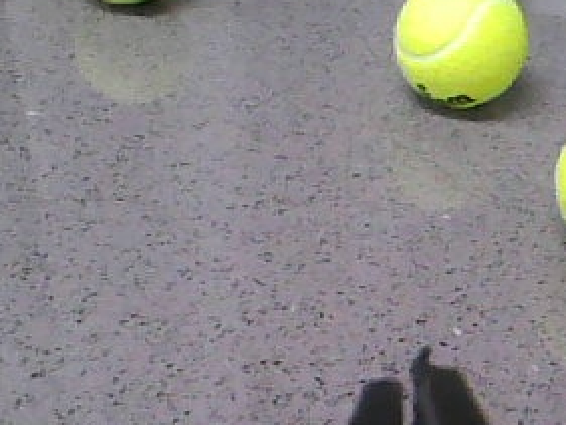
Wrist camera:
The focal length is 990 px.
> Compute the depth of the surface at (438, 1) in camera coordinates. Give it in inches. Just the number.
18.6
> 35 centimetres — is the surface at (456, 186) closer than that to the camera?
no
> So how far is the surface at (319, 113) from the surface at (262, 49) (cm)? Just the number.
7.4
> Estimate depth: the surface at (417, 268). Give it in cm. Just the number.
39.9
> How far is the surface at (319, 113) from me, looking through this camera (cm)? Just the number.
49.7
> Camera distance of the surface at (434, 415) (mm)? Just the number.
100
